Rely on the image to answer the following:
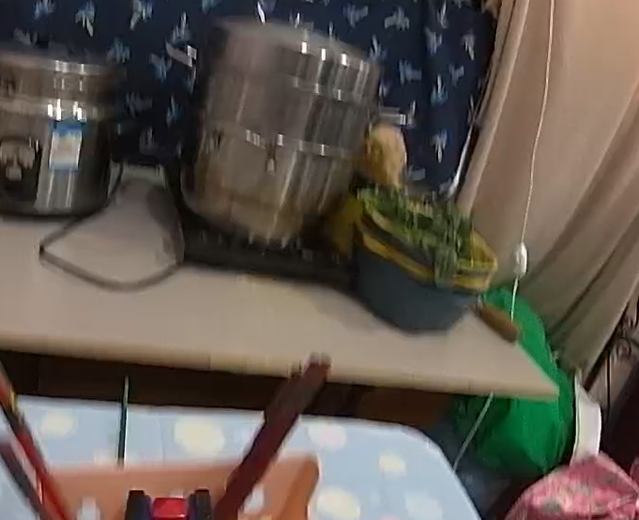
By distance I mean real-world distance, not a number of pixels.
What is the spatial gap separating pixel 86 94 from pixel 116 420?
0.51m

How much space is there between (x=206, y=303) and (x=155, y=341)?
0.439ft

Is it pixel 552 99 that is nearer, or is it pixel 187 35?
pixel 187 35

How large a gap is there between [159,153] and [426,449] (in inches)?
32.34

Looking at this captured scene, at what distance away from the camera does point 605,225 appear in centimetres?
131.4

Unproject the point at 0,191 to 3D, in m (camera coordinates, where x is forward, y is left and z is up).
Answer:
(0.773, 0.471, 0.118)

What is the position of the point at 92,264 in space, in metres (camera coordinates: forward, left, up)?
(0.765, 0.316, -0.001)

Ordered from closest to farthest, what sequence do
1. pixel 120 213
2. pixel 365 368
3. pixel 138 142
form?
pixel 365 368 < pixel 120 213 < pixel 138 142

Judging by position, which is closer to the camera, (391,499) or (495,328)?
(391,499)

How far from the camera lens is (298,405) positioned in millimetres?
350

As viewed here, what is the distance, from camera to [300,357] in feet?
2.39

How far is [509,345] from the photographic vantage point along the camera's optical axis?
3.316 feet

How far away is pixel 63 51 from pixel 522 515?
116.3 centimetres

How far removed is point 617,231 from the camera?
130.9 centimetres

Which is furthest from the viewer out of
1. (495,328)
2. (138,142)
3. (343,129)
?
(138,142)

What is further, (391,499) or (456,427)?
(456,427)

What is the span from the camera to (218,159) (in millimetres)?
834

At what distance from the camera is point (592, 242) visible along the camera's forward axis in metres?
1.34

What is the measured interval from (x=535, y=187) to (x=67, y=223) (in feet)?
3.25

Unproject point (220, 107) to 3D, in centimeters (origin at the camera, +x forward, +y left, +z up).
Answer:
(81.6, 13.4, 22.4)

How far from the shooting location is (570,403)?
3.932ft

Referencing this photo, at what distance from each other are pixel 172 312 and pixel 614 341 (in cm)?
120.7

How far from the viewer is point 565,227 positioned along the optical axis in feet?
4.41
